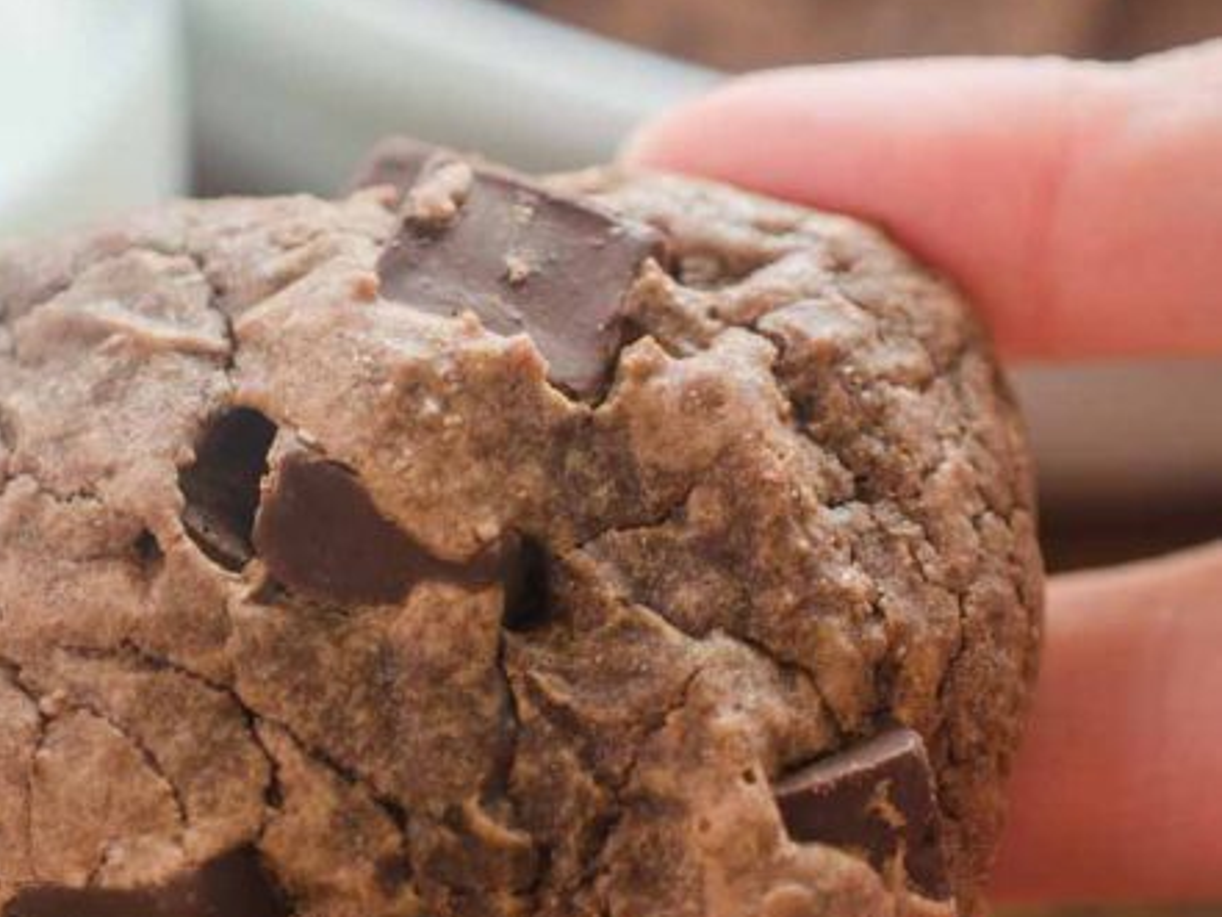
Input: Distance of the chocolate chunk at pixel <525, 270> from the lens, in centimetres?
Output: Approximately 22.3 cm.
